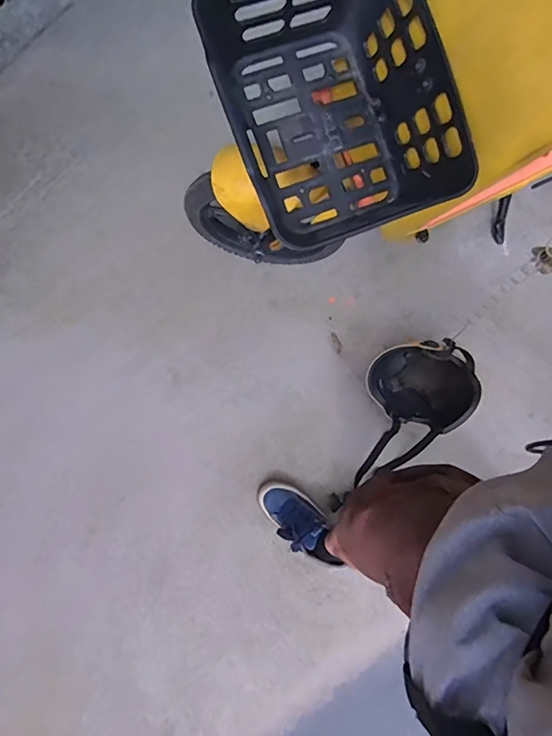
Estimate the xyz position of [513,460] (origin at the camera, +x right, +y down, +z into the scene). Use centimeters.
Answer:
(60.6, 23.4, 122.7)

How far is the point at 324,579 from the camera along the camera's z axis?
117.1 centimetres

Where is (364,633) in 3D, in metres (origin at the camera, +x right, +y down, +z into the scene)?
(0.209, 0.629, 1.140)

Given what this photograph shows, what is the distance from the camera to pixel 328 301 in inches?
50.81

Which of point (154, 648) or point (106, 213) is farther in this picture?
point (106, 213)

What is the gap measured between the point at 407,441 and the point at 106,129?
1239mm

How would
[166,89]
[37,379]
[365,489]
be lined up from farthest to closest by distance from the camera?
[166,89]
[37,379]
[365,489]

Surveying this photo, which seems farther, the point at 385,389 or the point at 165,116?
the point at 165,116

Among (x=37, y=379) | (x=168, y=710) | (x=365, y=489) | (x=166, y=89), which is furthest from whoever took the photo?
(x=166, y=89)

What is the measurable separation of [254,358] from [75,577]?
0.706 metres

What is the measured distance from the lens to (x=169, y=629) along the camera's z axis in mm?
1123

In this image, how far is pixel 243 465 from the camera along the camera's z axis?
1235mm

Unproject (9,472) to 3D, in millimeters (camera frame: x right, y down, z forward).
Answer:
(-702, 274, 1231)

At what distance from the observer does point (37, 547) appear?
3.894 ft

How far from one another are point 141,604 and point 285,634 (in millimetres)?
350

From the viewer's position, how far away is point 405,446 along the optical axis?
1207 millimetres

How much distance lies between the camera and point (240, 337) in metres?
1.281

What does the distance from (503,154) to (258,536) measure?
971mm

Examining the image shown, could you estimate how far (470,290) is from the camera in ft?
4.353

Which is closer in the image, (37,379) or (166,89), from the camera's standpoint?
(37,379)

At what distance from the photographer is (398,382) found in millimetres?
1207

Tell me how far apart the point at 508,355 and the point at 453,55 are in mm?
890

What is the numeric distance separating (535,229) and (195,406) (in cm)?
107.3
